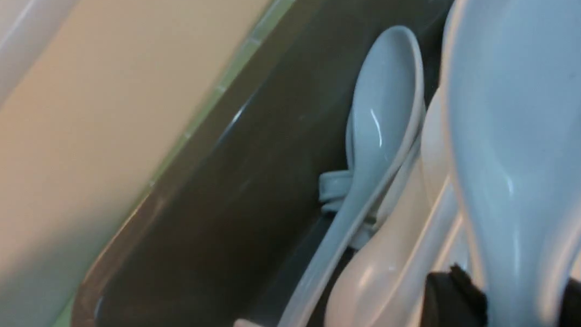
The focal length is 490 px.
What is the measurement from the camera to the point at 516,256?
0.091 m

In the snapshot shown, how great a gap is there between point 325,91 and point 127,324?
146 millimetres

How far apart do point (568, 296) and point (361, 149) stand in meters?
0.172

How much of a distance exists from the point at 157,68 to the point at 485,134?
0.747 feet

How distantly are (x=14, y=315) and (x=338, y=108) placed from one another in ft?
0.701

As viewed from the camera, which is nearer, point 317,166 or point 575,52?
point 575,52

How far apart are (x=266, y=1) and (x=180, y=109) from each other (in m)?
0.095

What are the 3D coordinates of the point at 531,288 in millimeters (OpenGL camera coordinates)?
(45, -23, -90)

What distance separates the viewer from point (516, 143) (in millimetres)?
96

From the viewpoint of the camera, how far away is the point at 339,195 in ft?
0.886

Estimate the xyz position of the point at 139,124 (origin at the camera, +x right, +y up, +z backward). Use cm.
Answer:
(-8.8, 2.3, -29.4)

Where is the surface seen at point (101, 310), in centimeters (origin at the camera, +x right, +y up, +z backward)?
(-7.8, -6.1, -20.7)

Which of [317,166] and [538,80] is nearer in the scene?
[538,80]

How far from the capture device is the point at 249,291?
0.274 metres

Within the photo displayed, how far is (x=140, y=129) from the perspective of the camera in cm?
29.6

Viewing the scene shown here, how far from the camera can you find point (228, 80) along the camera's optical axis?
1.107 feet

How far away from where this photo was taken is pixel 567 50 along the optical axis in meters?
0.096

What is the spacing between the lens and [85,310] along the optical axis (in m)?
0.207

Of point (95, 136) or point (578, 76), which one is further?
point (95, 136)

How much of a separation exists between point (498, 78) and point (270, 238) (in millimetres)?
192

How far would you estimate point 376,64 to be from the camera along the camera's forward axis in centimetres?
26.1
